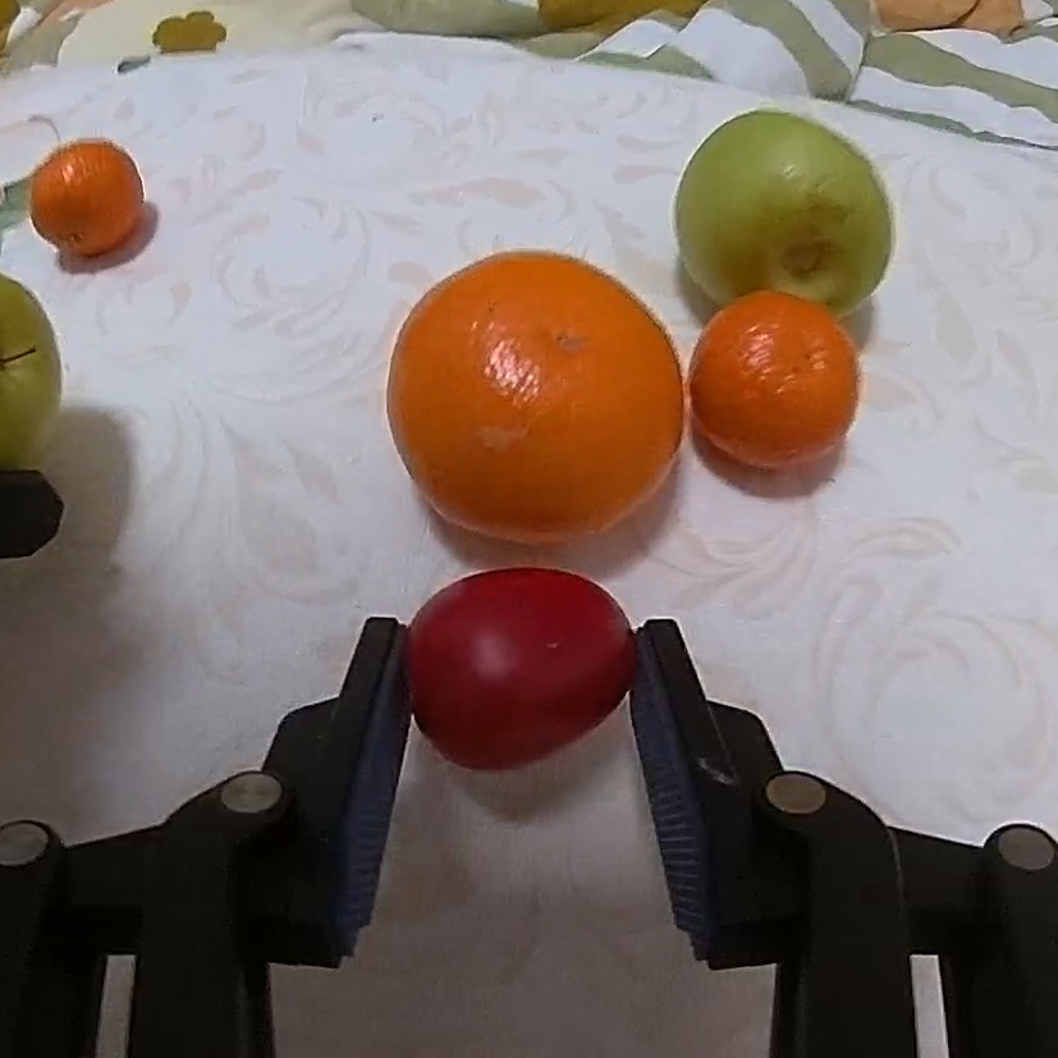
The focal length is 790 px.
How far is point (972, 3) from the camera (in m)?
0.605
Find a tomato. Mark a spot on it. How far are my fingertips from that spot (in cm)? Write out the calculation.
Where the fingertips would meet: pixel (521, 665), depth ≈ 12.9 cm
Tomato: pixel (516, 656), depth ≈ 10.5 cm
Ahead = object depth - fingertip depth = 10.5 - 12.9 = -2.4 cm
Right of the fingertips ≈ -0.1 cm
Down from the fingertips ≈ -0.8 cm
Distance = √(ahead² + right² + down²) = √((-2.4)² + (-0.1)² + (-0.8)²) = 2.5 cm
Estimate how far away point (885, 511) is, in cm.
16.2
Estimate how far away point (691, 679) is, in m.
0.099
